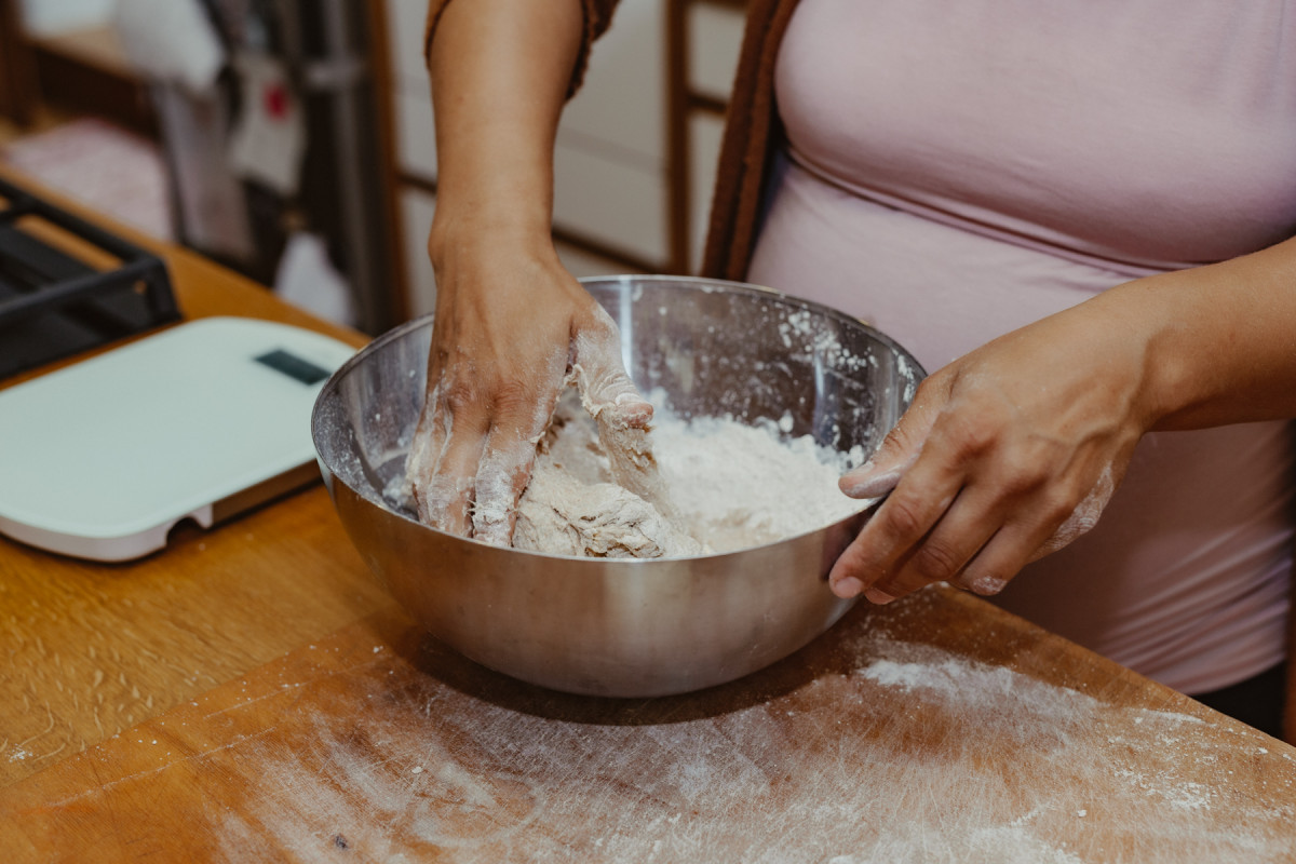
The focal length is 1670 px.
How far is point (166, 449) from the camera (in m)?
0.991
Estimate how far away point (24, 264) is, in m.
1.202
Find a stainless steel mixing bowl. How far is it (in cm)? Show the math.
Pixel: (603, 592)
Edges: (375, 571), (908, 401)
Size in the image = √((908 − 375)² + (571 − 401)²) = 559 px
Actual size ≈ 26.4 cm
Depth = focal length × actual size ÷ size in the image = 1670 × 26.4 ÷ 559 = 78.9 cm
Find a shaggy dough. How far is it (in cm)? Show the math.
Pixel: (596, 495)
Edges: (537, 456), (692, 554)
Size in the image = √((692 − 537)² + (554 − 456)²) = 183 px
Actual size ≈ 9.4 cm
Depth = focal length × actual size ÷ size in the image = 1670 × 9.4 ÷ 183 = 85.8 cm
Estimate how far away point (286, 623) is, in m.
0.876
